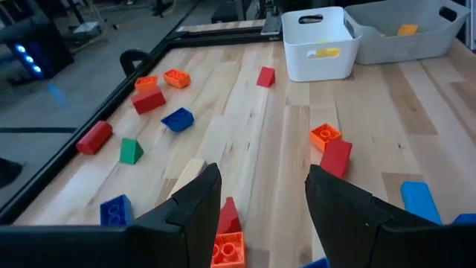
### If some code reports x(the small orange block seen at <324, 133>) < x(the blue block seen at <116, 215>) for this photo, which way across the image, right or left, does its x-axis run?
left

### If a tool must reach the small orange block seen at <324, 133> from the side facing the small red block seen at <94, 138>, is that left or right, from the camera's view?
left

